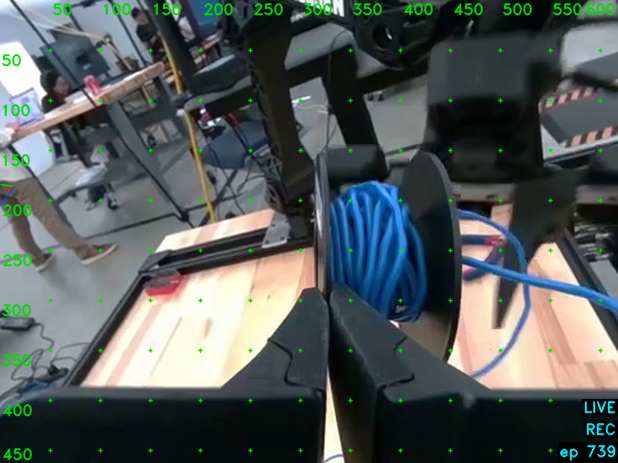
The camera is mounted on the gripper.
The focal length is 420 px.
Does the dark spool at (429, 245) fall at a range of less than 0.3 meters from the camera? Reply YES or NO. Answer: YES
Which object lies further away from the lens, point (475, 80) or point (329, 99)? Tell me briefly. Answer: Point (329, 99) is more distant.
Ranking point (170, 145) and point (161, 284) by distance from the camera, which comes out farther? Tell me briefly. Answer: point (170, 145)
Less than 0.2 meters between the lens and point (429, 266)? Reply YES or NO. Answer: YES
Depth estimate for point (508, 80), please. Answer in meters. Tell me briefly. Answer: Point (508, 80) sits about 0.206 meters away.
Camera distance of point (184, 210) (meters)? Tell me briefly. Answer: Roughly 2.830 meters from the viewpoint.
